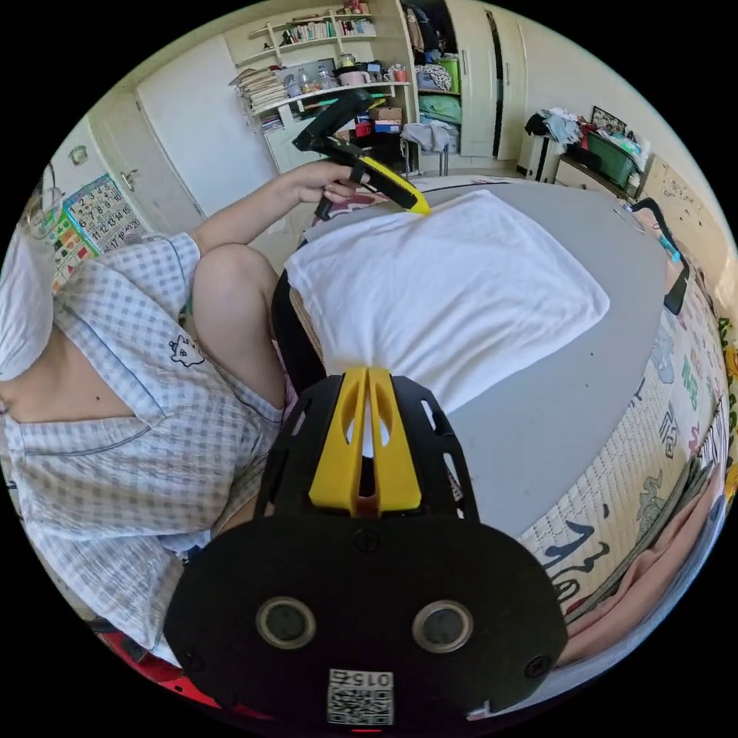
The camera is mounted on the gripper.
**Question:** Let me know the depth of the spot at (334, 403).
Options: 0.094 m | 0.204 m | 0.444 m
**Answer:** 0.094 m

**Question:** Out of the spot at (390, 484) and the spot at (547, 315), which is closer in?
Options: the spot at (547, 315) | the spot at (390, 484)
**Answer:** the spot at (390, 484)

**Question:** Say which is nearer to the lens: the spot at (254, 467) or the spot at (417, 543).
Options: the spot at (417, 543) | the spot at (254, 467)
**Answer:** the spot at (417, 543)

